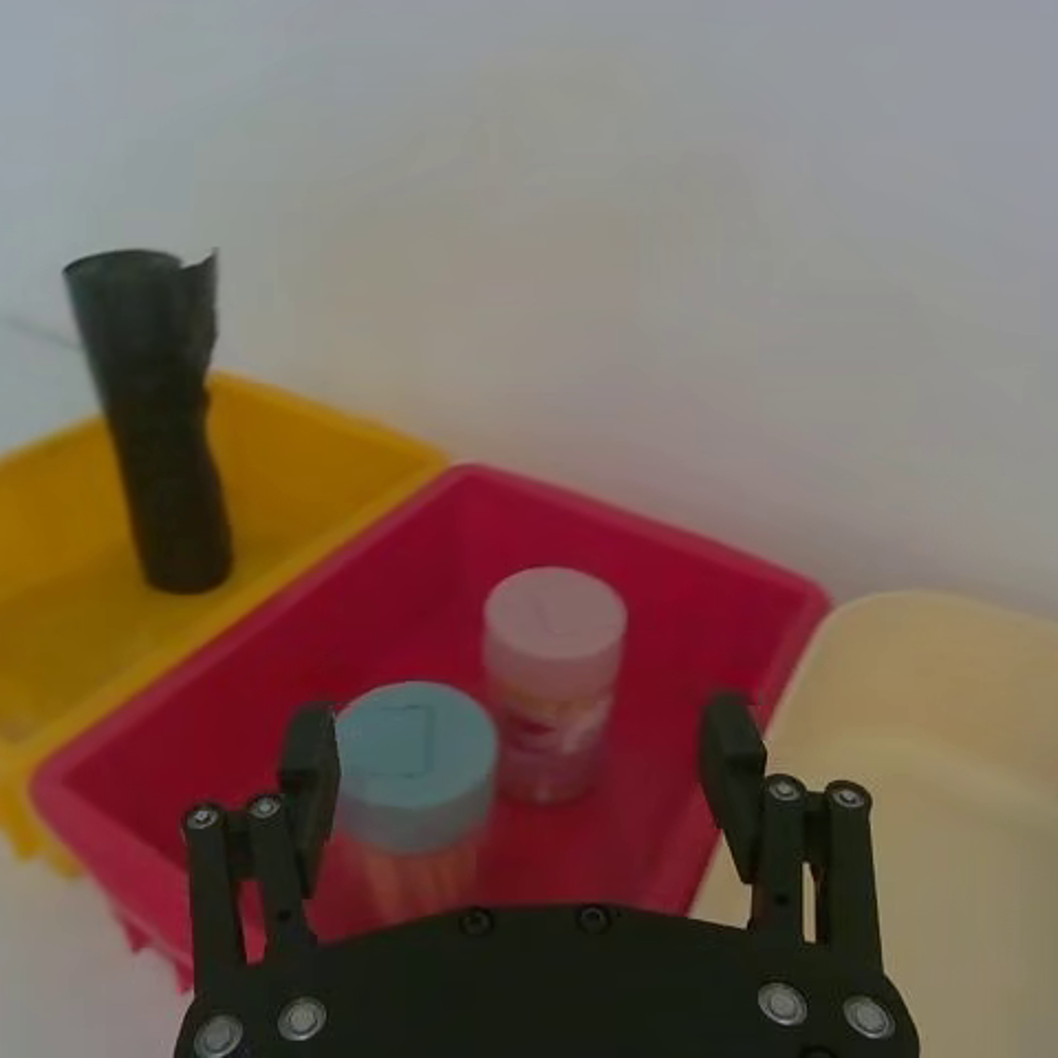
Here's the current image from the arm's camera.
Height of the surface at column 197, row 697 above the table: 60 mm
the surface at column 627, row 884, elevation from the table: 0 mm
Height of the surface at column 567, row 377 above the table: 90 mm
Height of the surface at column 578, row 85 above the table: 227 mm
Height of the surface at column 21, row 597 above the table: 0 mm
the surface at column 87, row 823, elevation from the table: 70 mm
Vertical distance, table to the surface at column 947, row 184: 209 mm
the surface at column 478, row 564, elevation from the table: 20 mm
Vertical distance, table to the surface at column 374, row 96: 211 mm
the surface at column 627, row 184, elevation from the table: 189 mm
